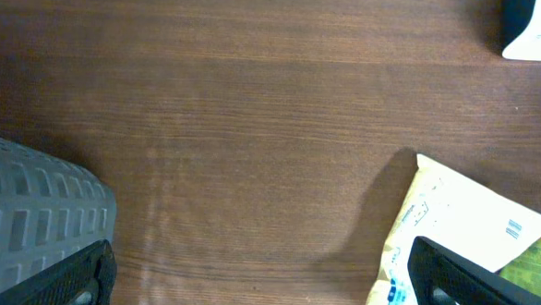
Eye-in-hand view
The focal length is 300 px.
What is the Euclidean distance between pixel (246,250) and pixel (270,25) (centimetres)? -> 28.8cm
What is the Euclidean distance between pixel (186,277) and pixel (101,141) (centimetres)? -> 19.8cm
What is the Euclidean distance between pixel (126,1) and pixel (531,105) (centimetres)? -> 54.3cm
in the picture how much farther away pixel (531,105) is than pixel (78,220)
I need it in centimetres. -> 10.8cm
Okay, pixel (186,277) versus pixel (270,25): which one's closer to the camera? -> Pixel (186,277)
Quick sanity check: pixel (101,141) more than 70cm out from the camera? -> Nope
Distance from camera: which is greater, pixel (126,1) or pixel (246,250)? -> Pixel (126,1)
